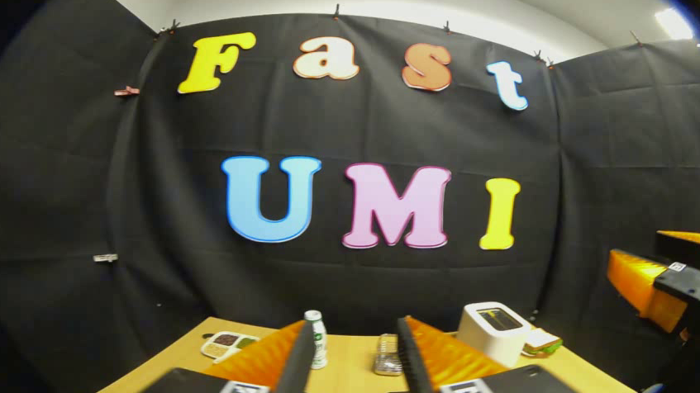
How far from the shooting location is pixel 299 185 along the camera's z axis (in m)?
0.837

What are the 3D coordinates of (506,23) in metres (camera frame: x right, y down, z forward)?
(0.937, -1.186, 1.045)

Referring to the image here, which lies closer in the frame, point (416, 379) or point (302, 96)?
point (416, 379)

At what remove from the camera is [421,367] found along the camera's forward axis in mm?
84

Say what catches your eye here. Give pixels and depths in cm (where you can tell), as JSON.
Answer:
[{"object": "divided snack tray", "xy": [227, 343], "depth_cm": 60.5}, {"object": "sandwich", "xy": [541, 343], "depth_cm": 47.4}, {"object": "white toaster", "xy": [493, 331], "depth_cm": 48.3}, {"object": "small bottle", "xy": [316, 339]}, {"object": "wooden table", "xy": [351, 372], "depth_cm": 54.3}]

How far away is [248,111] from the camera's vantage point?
850mm

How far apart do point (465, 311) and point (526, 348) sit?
24.2 cm

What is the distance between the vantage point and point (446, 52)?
3.035 feet

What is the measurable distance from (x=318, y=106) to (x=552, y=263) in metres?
1.193

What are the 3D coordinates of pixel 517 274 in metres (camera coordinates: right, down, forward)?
(0.652, 0.342, 0.839)

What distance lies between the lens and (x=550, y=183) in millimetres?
889

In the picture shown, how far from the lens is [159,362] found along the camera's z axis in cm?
42.7

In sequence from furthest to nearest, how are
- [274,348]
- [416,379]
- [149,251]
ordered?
[149,251] > [274,348] > [416,379]

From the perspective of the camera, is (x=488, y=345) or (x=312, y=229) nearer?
(x=488, y=345)

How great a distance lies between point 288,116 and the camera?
2.813 feet

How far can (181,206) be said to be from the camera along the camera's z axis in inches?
31.49

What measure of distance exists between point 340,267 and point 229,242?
1.258 feet

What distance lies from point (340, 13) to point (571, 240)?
1.522 metres
